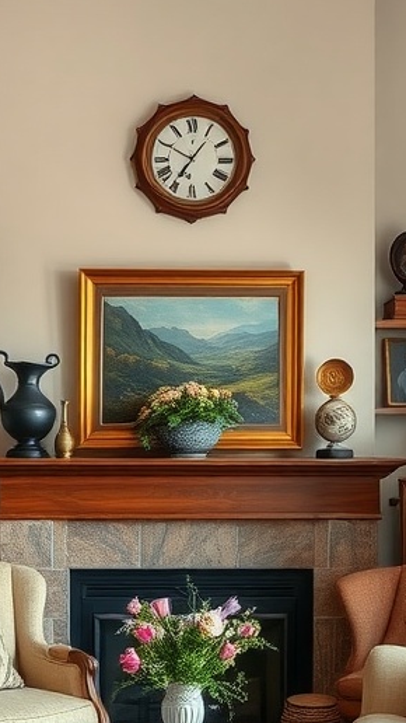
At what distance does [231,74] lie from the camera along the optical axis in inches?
225

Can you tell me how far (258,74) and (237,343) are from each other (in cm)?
122

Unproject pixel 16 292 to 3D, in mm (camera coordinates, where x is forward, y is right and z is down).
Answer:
(5604, -834, -308)

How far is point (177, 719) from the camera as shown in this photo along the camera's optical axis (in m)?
3.64

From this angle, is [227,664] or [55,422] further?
[55,422]

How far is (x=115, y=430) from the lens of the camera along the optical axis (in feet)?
18.1

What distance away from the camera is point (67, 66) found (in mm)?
5684

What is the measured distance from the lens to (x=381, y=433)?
585 cm

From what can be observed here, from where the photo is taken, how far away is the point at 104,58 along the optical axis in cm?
569

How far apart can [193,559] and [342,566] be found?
0.65 m

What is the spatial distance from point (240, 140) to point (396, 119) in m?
0.83

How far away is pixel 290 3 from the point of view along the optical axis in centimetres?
574

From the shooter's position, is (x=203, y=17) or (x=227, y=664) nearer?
(x=227, y=664)

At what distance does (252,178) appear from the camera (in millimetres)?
5668

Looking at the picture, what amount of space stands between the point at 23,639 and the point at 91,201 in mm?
1955

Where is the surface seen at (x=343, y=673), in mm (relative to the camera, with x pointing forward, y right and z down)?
(5393, 614, 1359)

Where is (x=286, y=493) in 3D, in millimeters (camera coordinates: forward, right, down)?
(5439, 364, 578)

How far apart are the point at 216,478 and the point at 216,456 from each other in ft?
0.56

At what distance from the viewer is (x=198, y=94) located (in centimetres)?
570

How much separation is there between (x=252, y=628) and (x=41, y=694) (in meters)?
1.39
